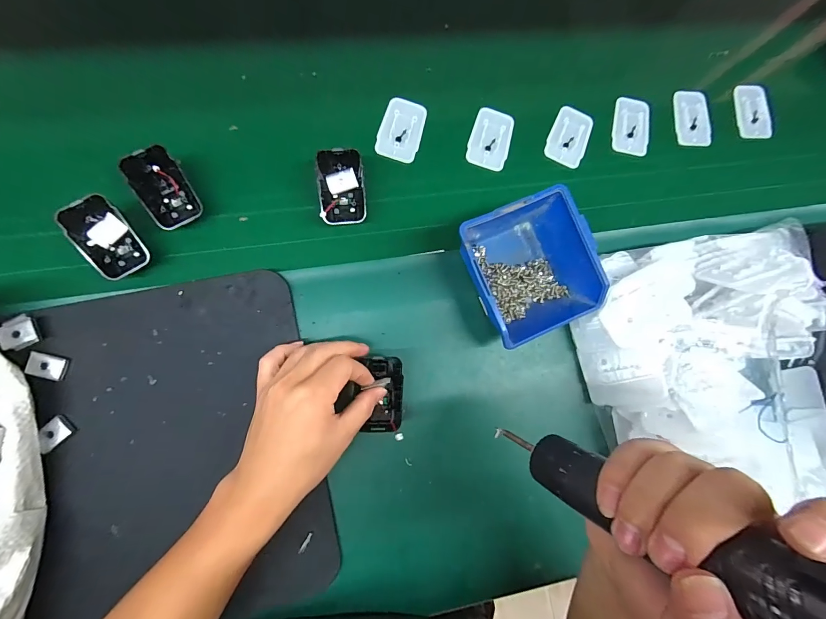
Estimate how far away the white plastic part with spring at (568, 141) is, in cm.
40.7
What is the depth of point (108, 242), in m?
0.314
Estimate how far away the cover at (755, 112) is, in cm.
44.0
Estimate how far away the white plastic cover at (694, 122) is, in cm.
42.9
